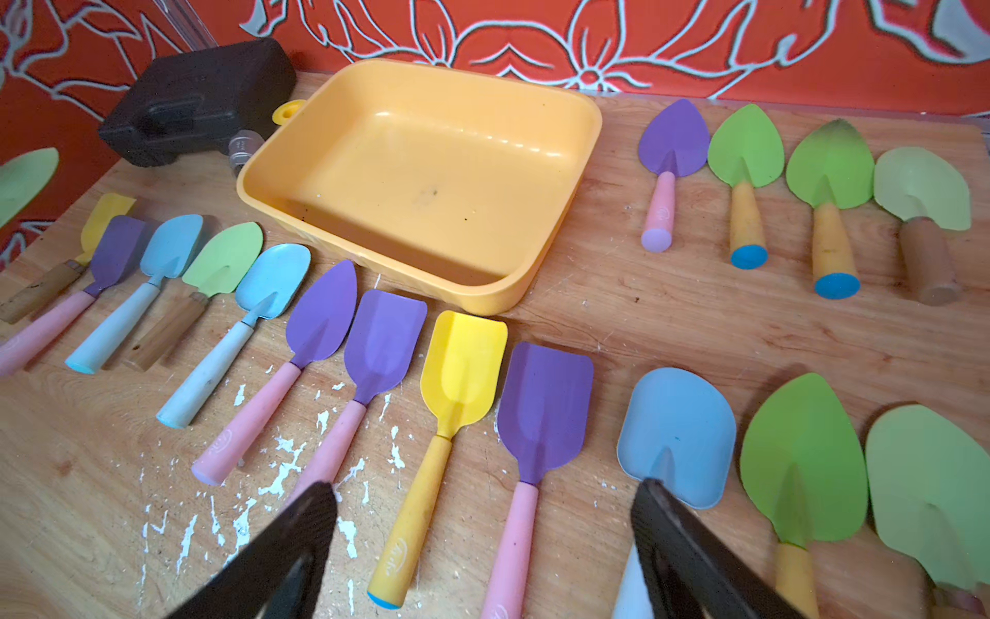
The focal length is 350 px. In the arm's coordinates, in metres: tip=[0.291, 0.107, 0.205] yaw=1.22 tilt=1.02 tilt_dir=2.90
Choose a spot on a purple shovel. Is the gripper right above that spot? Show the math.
Purple shovel: at (544, 408)
Where the gripper would land: (525, 519)
Gap right in the picture ≈ 0.019 m
Gap up in the picture ≈ 0.073 m
Picture right, in the arm's axes = (cos(yaw), sin(yaw)) = (cos(1.22), sin(1.22)) = (0.344, 0.939)
Picture up, in the arm's axes = (-sin(yaw), cos(yaw)) = (-0.939, 0.344)
Move = gap right × picture right + gap up × picture up = 0.019 × (0.344, 0.939) + 0.073 × (-0.939, 0.344) = (-0.062, 0.043) m
Target = tip + move = (0.291, 0.107) + (-0.062, 0.043) = (0.229, 0.150) m
Length of the move = √((-0.062)² + 0.043²) = 0.075 m
Lined up (within 0.02 m)? 0.075 ≥ 0.02, so no
